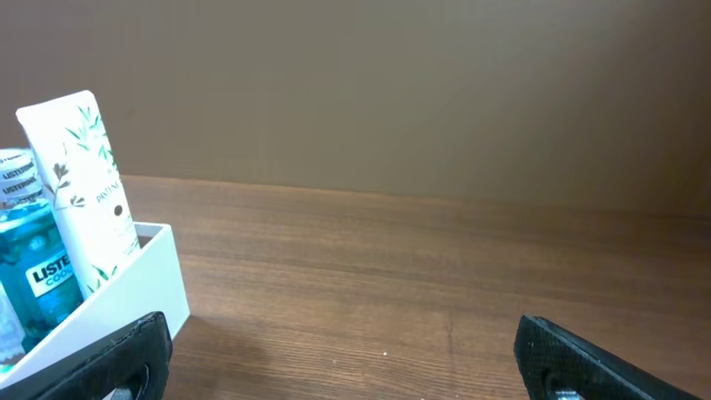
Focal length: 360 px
<question>Where along the depth axis is point column 117, row 368, counting from the camera in m? Digits only.</question>
<answer>0.072</answer>
<question>Where along the depth axis is point column 683, row 65, counting from the camera in m? Digits only.</question>
<answer>0.503</answer>
<question>Where along the depth axis is point column 254, row 181, counting from the camera in m? Digits only.</question>
<answer>0.651</answer>
<question>Where along the depth axis is point column 182, row 375, counting from the camera in m? Digits only.</question>
<answer>0.294</answer>
<question>Where along the depth axis is point column 153, row 79, counting from the camera in m? Digits only.</question>
<answer>0.587</answer>
